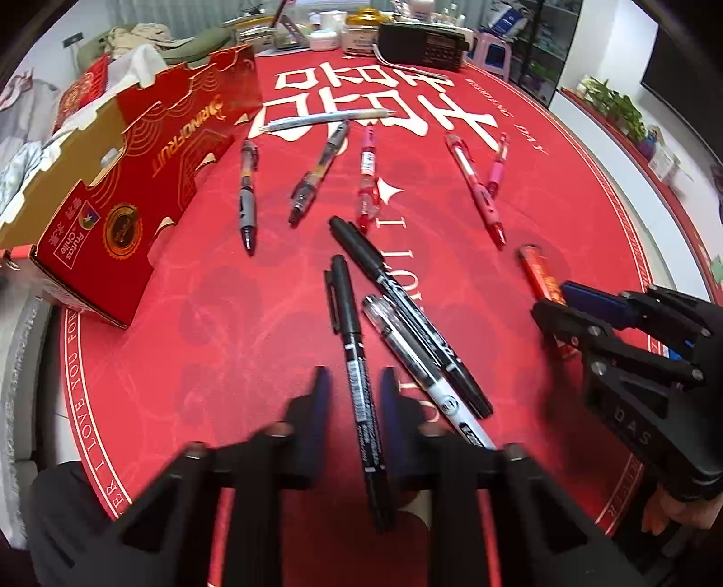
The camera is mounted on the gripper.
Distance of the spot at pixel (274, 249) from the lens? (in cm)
16.1 centimetres.
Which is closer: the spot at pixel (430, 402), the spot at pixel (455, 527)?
The spot at pixel (455, 527).
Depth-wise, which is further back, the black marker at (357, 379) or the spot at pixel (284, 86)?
The spot at pixel (284, 86).
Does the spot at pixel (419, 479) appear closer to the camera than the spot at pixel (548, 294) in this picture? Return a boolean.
True
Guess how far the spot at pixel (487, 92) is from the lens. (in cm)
31.3 centimetres.
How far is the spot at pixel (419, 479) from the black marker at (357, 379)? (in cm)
6.2 centimetres.
